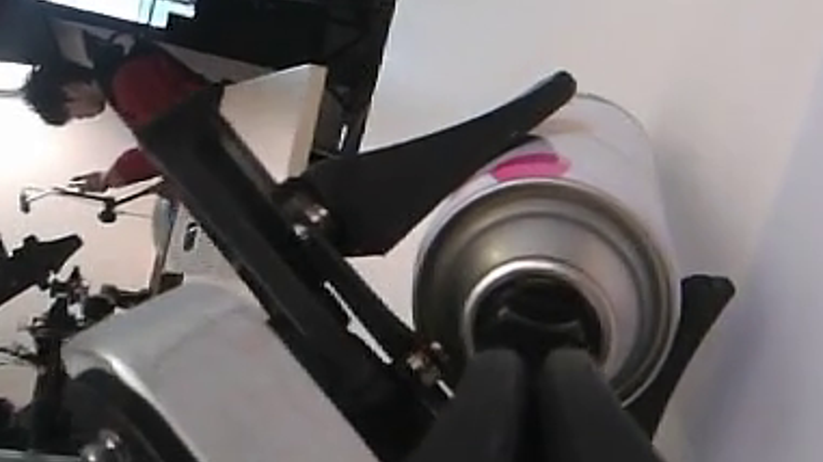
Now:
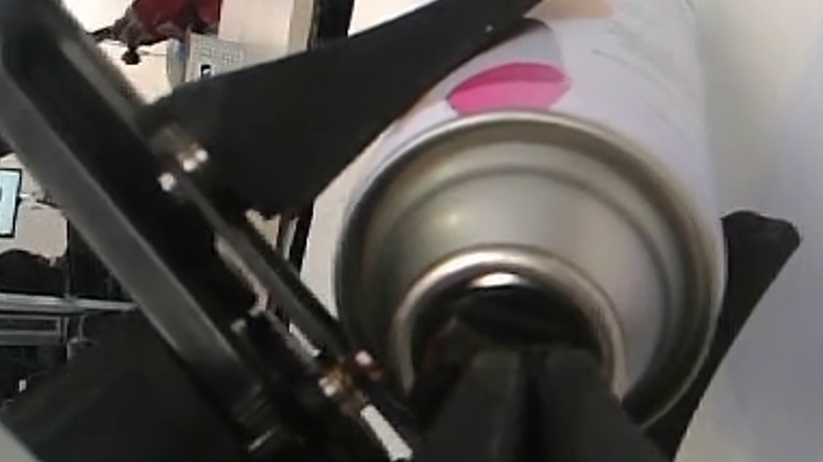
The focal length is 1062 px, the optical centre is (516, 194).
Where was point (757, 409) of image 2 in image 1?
out of view
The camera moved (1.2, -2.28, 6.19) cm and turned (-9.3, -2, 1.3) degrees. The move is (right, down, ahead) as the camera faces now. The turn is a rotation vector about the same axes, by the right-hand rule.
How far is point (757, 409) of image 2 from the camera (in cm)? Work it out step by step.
Same point in image 1: out of view, so can't triangulate
Depth by eye ≈ 25.9 cm
